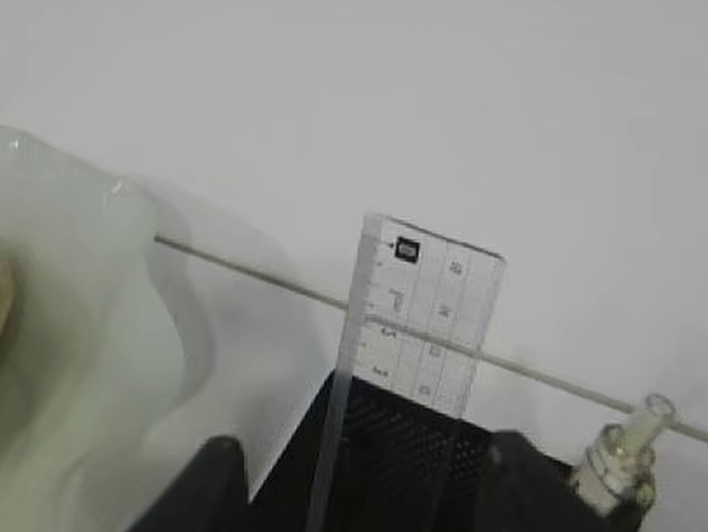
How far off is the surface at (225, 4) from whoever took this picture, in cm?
45
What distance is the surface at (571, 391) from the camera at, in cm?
30
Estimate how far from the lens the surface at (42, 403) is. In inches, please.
12
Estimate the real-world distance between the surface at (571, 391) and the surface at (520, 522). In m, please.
0.22
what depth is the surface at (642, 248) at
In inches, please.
13
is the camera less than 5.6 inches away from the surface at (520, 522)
Yes
